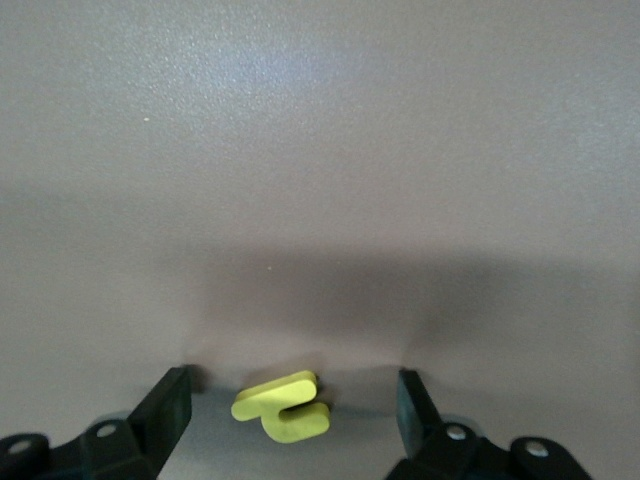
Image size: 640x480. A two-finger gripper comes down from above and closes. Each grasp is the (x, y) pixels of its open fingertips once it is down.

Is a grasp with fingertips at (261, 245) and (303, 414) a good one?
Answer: No

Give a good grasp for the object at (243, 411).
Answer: [[261, 355], [300, 456]]

